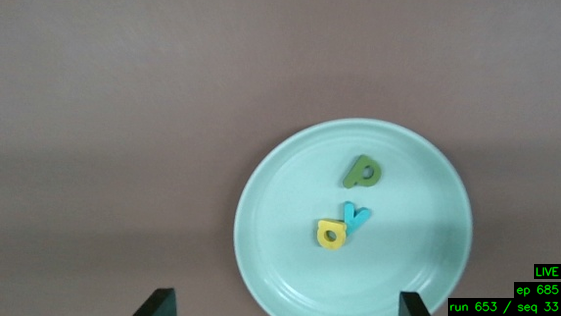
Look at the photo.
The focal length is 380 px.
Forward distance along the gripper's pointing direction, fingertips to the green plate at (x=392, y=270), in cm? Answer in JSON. {"result_cm": 17.6}
